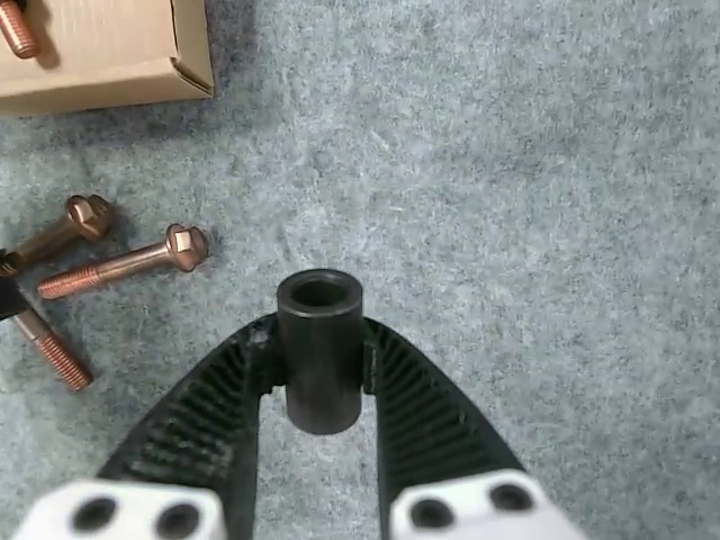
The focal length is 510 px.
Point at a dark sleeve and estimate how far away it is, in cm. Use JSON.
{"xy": [320, 338], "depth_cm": 11.6}
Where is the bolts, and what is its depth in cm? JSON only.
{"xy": [126, 260], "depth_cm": 20.7}
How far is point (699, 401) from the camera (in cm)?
21.8
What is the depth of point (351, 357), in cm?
12.3
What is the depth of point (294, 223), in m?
0.21
